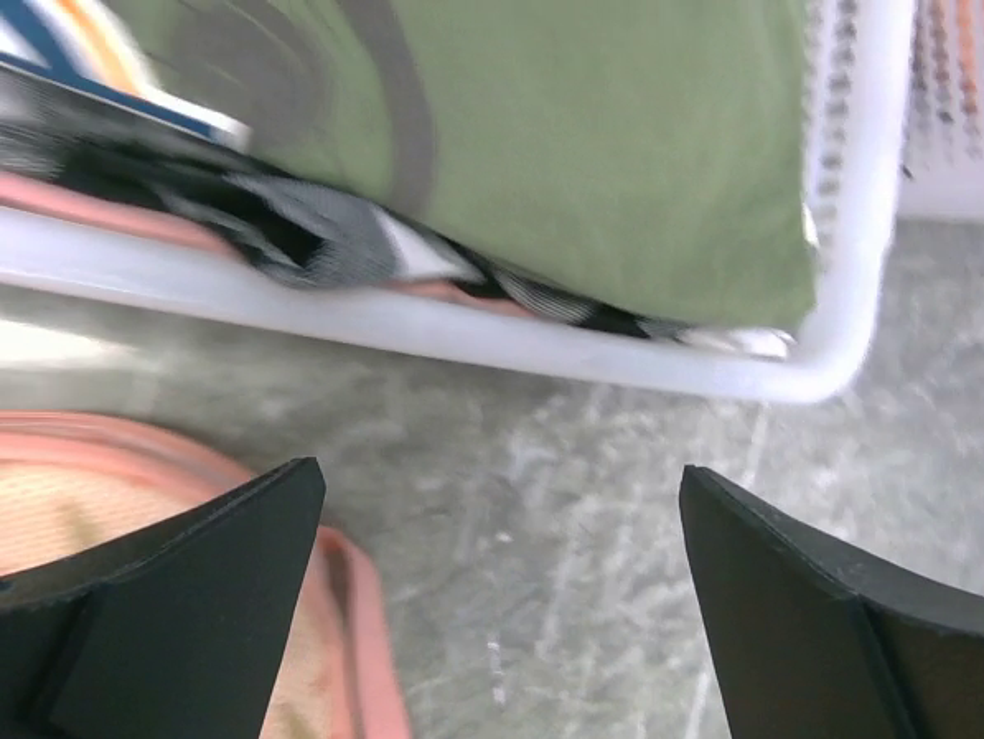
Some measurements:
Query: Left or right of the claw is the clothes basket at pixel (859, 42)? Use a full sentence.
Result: To grasp the clothes basket at pixel (859, 42), the jaws have to slide right.
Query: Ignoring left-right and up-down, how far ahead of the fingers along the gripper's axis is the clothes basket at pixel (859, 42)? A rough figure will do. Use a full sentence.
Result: Measured along the approach axis, the fingertips are short of the clothes basket at pixel (859, 42) by 18 centimetres.
